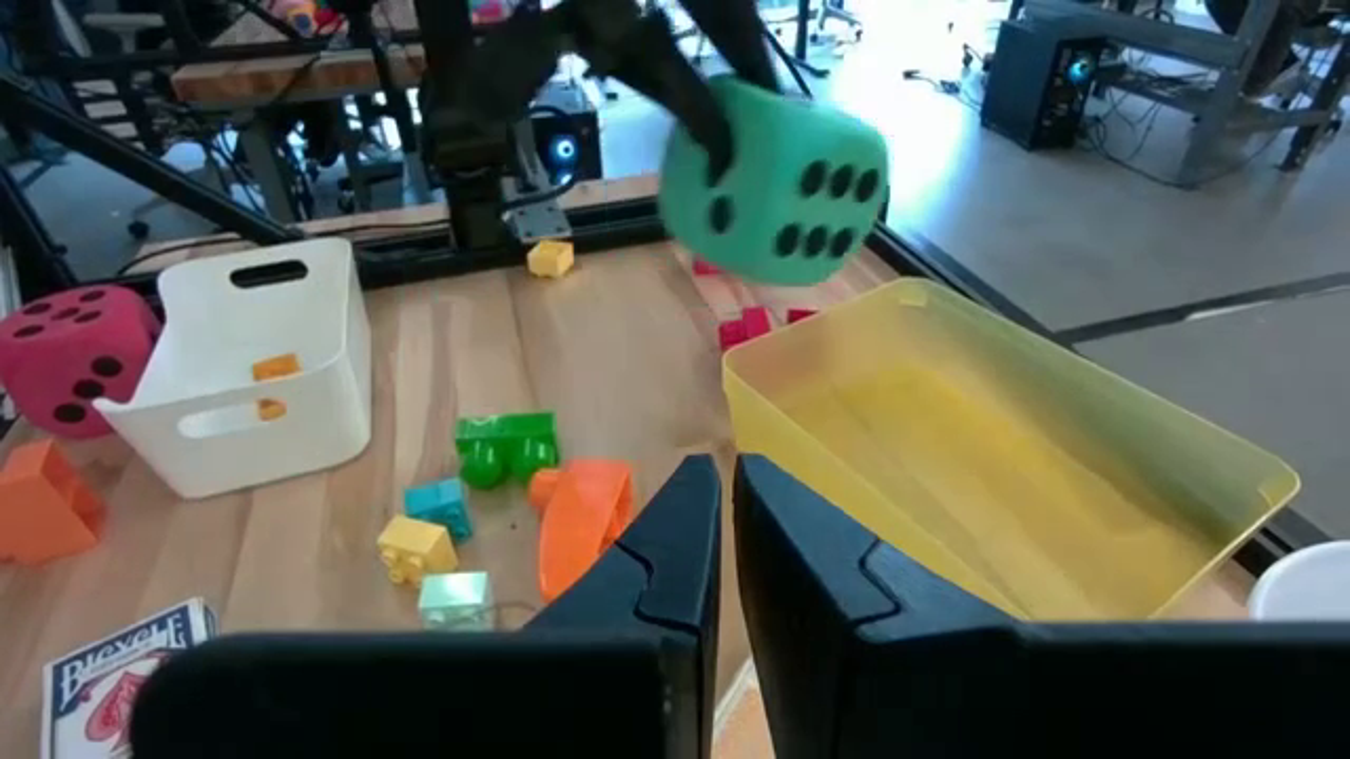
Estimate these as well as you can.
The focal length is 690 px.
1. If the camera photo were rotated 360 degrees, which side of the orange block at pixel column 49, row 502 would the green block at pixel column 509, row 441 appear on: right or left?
Right
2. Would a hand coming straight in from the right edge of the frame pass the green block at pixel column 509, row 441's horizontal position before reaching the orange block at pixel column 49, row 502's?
Yes
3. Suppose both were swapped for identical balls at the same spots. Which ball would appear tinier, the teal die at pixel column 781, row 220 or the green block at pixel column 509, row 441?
The green block
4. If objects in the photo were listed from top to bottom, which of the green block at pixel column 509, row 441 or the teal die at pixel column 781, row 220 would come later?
The green block
